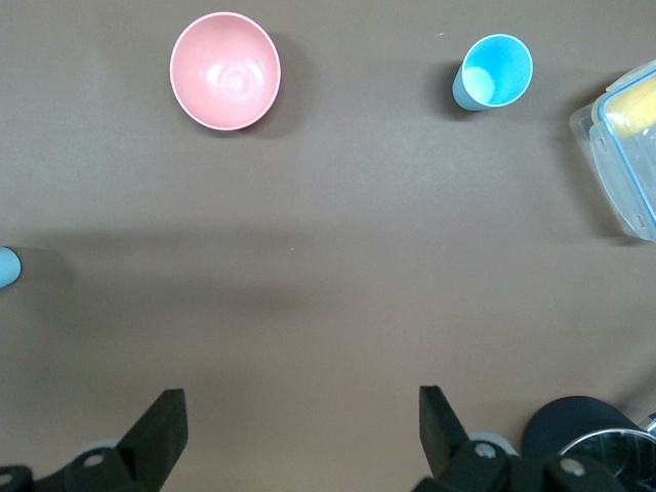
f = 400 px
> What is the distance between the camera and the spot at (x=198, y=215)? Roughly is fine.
22 in
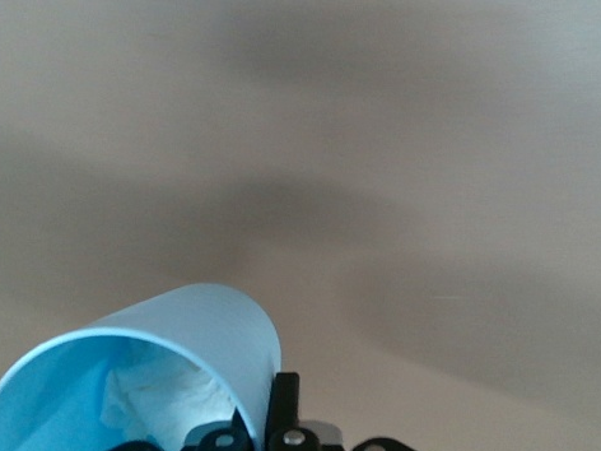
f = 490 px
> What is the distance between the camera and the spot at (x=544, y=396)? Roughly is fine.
10 in
